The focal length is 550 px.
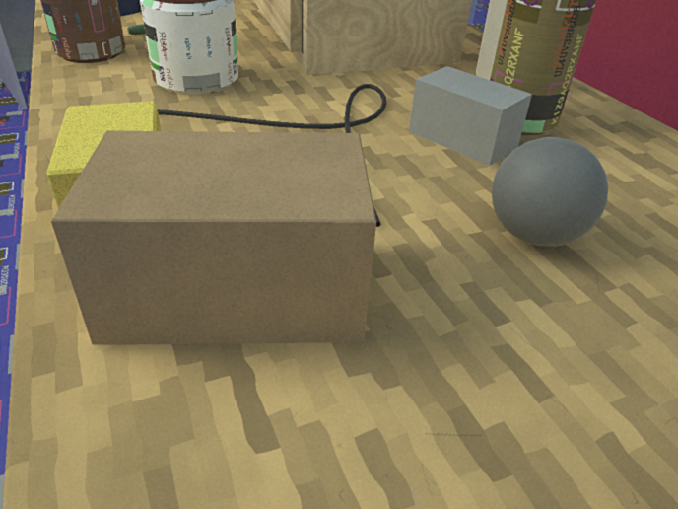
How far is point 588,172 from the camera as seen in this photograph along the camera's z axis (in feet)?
1.026

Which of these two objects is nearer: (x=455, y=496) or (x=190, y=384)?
(x=455, y=496)

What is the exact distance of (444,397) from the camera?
0.260 meters

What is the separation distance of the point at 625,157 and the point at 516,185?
0.191 meters

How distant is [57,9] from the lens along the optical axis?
1.739 ft

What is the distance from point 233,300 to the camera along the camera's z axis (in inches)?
10.23

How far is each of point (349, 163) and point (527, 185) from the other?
4.41 inches

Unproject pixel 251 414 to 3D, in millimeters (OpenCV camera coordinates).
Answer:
(-39, 71, 248)

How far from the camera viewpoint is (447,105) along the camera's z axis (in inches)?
17.15

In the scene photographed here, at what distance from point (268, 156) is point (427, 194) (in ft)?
0.515

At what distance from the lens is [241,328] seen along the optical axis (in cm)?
27.2

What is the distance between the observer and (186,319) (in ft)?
0.872

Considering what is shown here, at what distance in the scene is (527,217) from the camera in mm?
322

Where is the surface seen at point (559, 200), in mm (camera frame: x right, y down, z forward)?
(123, -30, 311)

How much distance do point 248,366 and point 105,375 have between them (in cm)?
6.7

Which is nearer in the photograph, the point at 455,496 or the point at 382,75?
the point at 455,496
